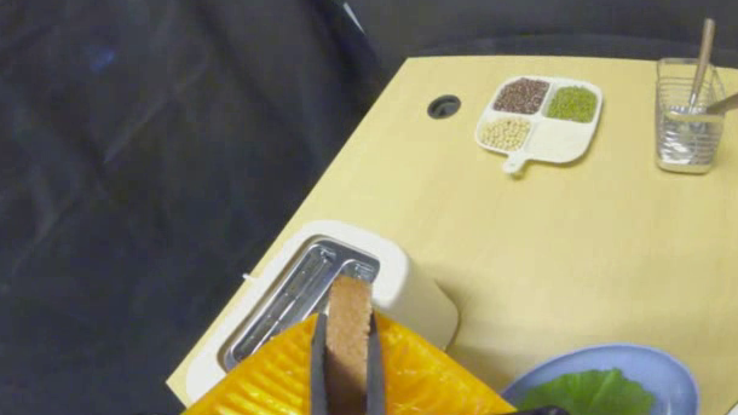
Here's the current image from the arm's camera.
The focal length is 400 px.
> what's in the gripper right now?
It's holding a brown piece that looks like a slice of bread.
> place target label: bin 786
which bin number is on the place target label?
The place target is bin 786.
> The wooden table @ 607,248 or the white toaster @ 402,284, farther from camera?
the wooden table
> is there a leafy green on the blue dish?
Yes, there is.
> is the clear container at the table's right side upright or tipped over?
The clear container is standing upright.
